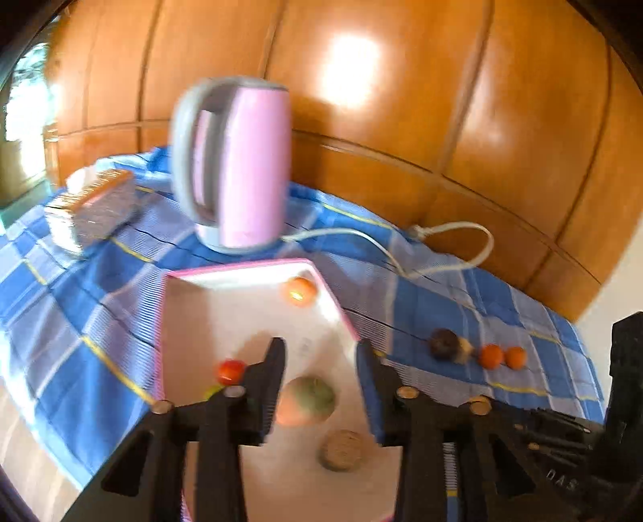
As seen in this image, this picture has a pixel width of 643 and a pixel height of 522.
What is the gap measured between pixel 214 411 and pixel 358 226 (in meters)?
0.457

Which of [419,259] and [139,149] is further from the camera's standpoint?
[139,149]

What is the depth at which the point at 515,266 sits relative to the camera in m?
0.474

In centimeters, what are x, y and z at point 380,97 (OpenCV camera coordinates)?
(11.3, -33.3, 34.9)

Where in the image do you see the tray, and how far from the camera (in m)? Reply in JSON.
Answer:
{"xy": [209, 321], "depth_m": 0.245}

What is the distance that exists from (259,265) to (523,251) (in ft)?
1.944

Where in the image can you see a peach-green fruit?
(307, 400)

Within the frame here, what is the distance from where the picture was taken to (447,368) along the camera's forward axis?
0.899ft

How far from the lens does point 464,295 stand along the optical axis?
0.403m

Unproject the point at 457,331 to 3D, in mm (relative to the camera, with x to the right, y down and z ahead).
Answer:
(207, 77, 323)

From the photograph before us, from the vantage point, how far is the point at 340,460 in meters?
0.146

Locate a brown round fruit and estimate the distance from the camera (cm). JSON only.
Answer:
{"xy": [342, 449], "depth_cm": 15.2}

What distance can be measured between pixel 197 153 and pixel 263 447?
321 millimetres

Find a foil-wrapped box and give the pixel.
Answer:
(93,204)

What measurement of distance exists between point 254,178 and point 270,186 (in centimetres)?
2.9

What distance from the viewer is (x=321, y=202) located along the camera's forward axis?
474 mm

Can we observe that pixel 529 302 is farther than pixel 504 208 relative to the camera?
Yes

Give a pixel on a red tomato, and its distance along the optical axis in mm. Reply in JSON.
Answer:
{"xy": [231, 370], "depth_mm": 188}

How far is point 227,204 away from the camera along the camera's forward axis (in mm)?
286

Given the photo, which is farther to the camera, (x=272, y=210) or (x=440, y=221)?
(x=440, y=221)

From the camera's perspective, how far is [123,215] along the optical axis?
32.7 centimetres

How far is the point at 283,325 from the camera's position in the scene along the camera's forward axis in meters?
0.265

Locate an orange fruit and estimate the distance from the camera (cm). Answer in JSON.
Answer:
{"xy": [300, 290], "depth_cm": 27.8}
